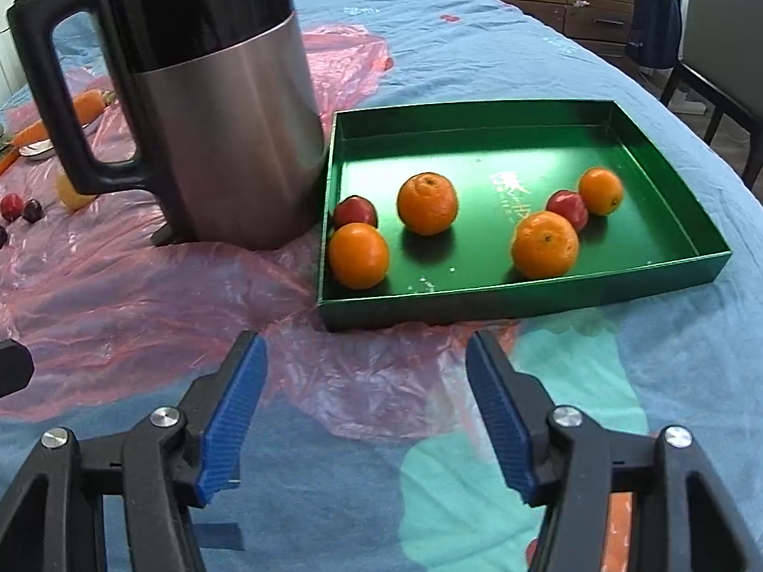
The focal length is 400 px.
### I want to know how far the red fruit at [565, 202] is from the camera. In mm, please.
Estimated at 258 millimeters.

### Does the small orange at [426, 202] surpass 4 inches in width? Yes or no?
no

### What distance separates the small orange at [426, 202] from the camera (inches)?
Around 10.6 inches.

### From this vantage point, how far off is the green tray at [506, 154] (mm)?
Roughly 348 millimeters.

